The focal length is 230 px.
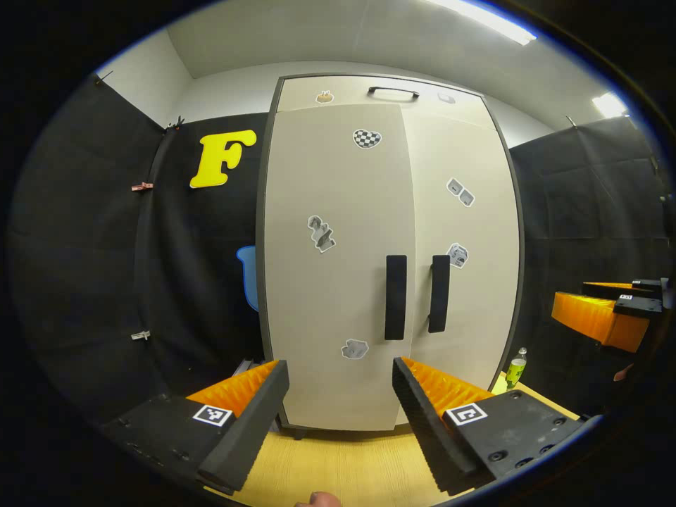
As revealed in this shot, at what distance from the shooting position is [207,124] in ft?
2.647

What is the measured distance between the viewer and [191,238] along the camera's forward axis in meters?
0.804

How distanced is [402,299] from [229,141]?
1.027 meters

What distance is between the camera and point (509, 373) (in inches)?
21.30

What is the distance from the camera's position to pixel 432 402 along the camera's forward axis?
3.07 inches

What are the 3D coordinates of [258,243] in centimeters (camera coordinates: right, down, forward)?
(-14.0, -1.9, 37.7)

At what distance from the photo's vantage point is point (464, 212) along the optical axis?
36.4cm

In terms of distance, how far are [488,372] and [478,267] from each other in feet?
0.965

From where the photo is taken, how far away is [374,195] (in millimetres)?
367

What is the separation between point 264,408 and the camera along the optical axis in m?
0.086

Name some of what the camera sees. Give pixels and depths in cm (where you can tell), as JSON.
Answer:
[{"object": "light wooden floor", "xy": [341, 465]}, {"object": "beige shoe cabinet", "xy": [341, 211], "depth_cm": 37.0}, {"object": "green bottle", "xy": [515, 367]}, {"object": "black handle", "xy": [396, 297], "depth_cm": 34.1}]

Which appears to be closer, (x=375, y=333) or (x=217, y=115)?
(x=375, y=333)

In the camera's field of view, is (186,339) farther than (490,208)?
Yes

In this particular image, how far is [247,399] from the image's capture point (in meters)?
0.084

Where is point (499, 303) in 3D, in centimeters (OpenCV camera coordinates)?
(33.2, 11.4, 36.5)

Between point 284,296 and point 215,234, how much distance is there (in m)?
0.639

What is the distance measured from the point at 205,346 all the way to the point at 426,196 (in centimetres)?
105.8
